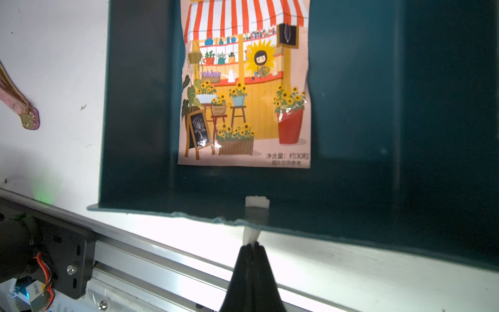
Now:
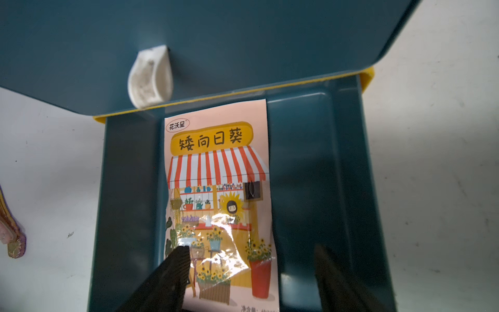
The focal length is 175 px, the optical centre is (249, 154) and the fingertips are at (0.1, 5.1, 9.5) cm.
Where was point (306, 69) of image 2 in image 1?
out of view
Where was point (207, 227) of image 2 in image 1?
[230, 83]
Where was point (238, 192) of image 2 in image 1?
[270, 38]
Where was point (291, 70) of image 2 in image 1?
out of view
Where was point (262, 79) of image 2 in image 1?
out of view
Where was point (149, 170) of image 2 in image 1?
[163, 23]
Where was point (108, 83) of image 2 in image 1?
out of view
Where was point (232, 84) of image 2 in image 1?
out of view
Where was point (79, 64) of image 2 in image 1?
out of view
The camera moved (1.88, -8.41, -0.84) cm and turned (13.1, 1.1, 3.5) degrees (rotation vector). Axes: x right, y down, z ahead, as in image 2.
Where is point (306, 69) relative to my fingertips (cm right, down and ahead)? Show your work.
Match in image 1: out of view, so can't triangulate
Estimated depth ≈ 8.8 cm
Right of the camera ≈ 2.9 cm
Down from the camera ≈ -4.0 cm
From the fingertips = (right, down, depth) - fingertips = (2.9, -4.0, 8.8) - (0.1, 5.1, 9.5) = (2.8, -9.1, -0.7) cm
Between the fingers? no
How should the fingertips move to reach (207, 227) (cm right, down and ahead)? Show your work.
Match in image 1: (230, 83)
Lens distortion: small, but non-square pixels can throw off triangulation
Estimated depth ≈ 16.4 cm
Right of the camera ≈ -3.9 cm
Down from the camera ≈ 6.3 cm
From the fingertips = (right, down, depth) - fingertips = (-3.9, 6.3, 16.4) - (0.1, 5.1, 9.5) = (-4.0, 1.2, 6.9) cm
Between the fingers? no
